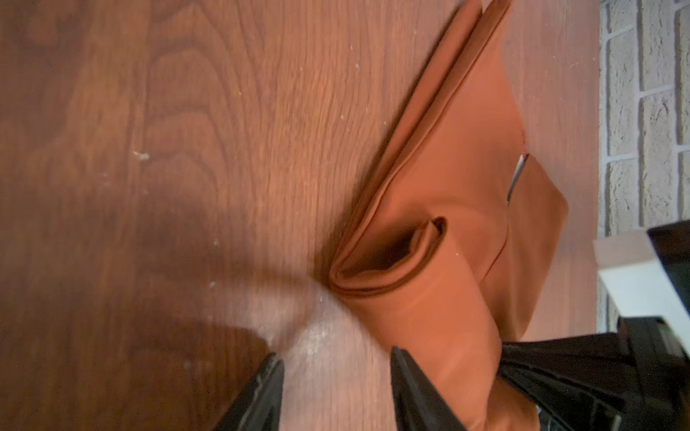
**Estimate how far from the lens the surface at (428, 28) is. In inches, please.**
Around 6 inches.

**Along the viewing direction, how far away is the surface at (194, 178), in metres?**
The depth is 0.09 metres.

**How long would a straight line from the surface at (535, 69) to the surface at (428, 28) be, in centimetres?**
Somewhere around 21 centimetres.

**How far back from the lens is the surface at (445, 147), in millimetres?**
Close to 165 millimetres.

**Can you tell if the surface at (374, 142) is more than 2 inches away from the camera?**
Yep.

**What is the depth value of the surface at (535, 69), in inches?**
Roughly 11 inches.

